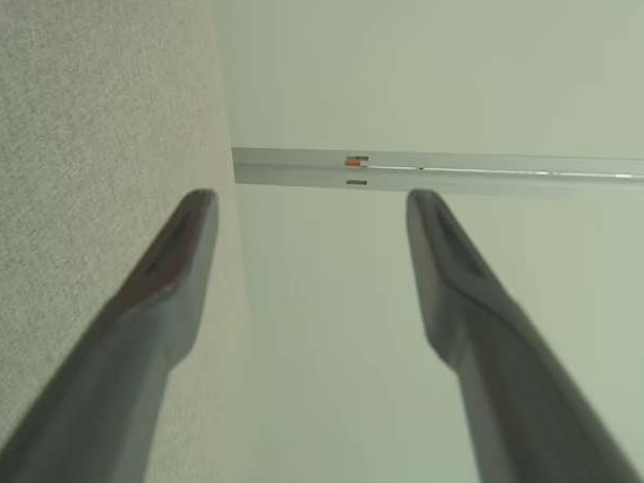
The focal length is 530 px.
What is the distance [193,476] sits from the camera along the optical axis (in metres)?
0.431

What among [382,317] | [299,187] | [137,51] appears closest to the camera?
[137,51]

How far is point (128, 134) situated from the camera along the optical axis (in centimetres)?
27.2

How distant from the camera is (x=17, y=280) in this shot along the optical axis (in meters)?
0.201

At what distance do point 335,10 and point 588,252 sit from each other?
601 millimetres

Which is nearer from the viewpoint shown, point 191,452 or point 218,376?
point 191,452

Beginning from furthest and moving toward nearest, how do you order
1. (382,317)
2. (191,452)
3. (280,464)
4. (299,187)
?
(280,464), (382,317), (299,187), (191,452)

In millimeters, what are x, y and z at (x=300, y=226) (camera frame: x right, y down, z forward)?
(-39, -29, 960)

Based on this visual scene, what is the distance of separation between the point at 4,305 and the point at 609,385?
3.876ft

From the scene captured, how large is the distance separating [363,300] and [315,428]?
0.431 m

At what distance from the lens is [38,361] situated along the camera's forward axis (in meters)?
0.220

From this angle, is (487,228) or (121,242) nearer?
(121,242)

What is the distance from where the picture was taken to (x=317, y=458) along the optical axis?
1.379 metres

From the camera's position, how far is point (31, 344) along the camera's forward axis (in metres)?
0.215

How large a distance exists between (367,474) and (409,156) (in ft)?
2.974

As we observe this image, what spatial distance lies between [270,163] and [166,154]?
1.873 feet

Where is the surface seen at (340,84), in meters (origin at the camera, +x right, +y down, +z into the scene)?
(0.029, -0.242, 0.786)

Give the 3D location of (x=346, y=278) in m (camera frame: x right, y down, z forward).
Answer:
(0.047, 0.070, 1.026)

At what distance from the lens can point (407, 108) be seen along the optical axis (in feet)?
2.639

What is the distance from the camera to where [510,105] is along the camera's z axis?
79.0 centimetres

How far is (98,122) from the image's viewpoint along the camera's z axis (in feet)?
0.792

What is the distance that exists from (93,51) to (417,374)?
1051 millimetres

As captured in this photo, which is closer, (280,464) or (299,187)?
(299,187)
